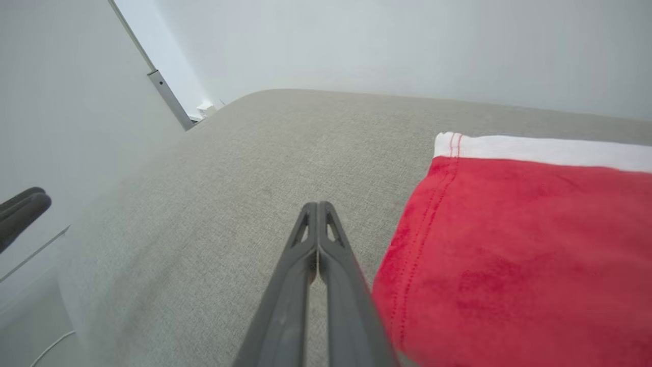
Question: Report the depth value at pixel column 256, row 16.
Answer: Roughly 62.8 centimeters.

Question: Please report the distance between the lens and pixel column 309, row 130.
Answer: 33.7 centimeters, roughly.

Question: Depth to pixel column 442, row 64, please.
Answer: Roughly 46.8 centimeters from the viewpoint.

